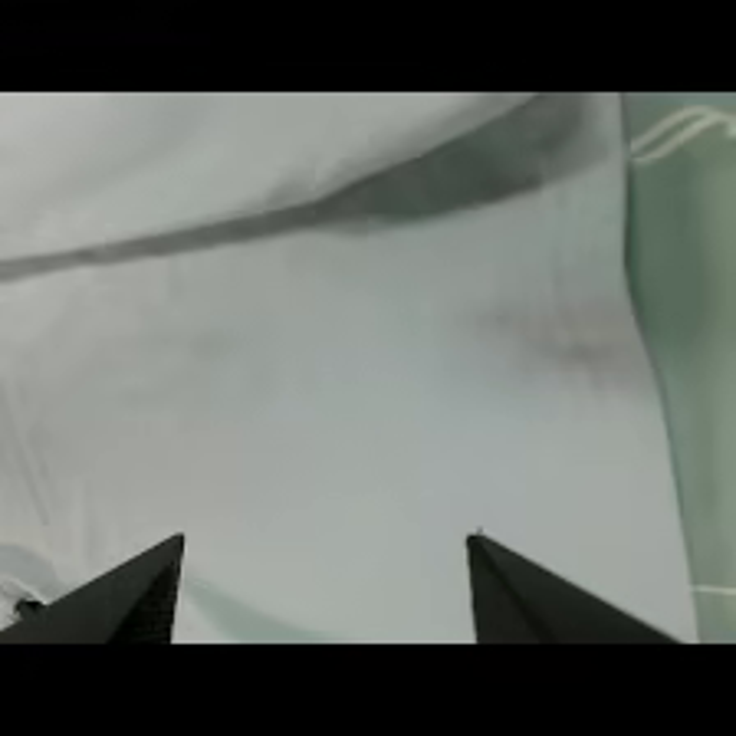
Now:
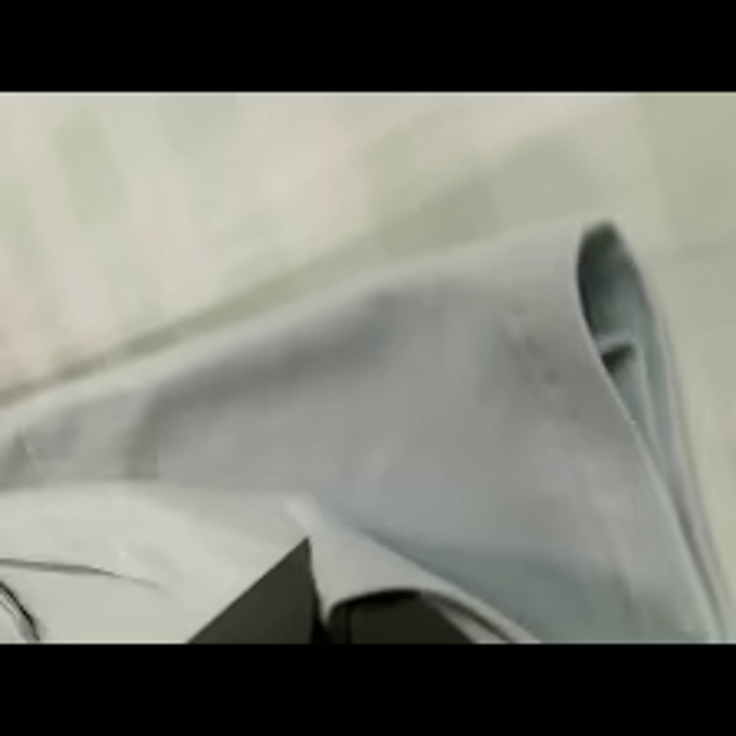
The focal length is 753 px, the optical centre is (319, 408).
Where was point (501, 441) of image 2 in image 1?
out of view
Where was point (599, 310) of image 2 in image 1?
out of view
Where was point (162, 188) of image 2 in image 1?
out of view
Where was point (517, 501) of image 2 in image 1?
out of view
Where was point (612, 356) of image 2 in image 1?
out of view
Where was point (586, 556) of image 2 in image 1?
out of view
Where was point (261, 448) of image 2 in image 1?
out of view
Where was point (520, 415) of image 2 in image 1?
out of view
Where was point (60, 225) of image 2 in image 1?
out of view
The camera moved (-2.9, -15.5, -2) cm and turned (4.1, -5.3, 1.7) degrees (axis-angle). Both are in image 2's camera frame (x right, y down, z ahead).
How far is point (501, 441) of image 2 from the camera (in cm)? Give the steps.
In image 1: out of view, so can't triangulate
Estimated depth: about 21.2 cm
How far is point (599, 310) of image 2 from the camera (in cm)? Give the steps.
In image 1: out of view, so can't triangulate
Estimated depth: about 18.2 cm
